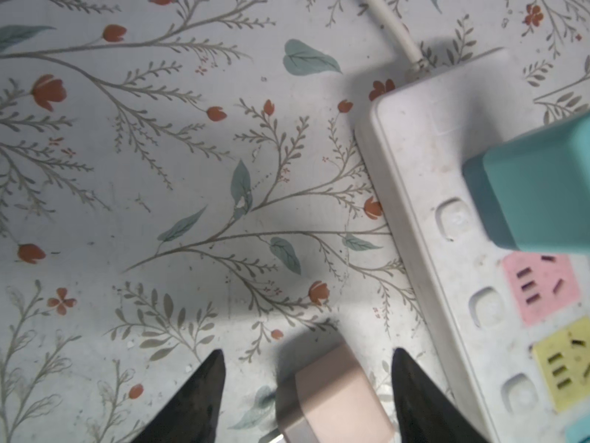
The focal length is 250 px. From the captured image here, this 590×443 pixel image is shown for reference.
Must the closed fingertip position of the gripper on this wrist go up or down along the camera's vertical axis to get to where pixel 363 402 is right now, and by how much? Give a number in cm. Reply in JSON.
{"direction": "down", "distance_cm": 2.7}

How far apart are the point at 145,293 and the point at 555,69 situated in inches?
10.52

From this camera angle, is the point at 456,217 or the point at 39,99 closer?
the point at 456,217

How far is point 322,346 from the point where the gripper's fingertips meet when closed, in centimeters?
4.6

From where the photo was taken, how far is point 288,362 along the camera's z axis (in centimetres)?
13.6

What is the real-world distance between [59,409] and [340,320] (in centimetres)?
14.7

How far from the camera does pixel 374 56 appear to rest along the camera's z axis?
0.139 meters

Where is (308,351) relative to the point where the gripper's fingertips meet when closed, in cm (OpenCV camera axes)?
(0.3, 1.6, 4.2)

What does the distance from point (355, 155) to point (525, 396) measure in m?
0.135

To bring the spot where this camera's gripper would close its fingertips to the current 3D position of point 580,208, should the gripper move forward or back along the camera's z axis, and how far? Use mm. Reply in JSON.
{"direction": "back", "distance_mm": 25}

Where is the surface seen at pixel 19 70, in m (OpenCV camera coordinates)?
(-0.134, -0.069, 0.129)

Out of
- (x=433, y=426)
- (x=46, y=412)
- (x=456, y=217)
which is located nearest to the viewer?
(x=433, y=426)

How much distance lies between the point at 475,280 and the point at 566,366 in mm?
63

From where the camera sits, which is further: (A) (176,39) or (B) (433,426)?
(A) (176,39)

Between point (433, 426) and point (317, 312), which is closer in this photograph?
point (433, 426)

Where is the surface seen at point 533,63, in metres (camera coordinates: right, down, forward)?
(0.146, -0.090, 0.144)

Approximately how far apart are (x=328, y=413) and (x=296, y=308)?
1.82 inches

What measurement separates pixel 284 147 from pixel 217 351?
9.5 centimetres

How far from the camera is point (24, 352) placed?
5.07 inches

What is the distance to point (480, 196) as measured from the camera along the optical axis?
0.341 feet

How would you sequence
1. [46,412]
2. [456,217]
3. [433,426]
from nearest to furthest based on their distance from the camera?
1. [433,426]
2. [456,217]
3. [46,412]

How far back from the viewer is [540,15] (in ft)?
0.474

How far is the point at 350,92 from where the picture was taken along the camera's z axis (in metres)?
0.138

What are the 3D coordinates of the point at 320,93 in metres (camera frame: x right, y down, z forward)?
(0.015, -0.066, 0.137)

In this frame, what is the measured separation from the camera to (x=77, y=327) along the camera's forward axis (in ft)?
0.427

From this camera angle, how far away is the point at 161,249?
132 mm

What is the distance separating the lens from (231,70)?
0.134 m
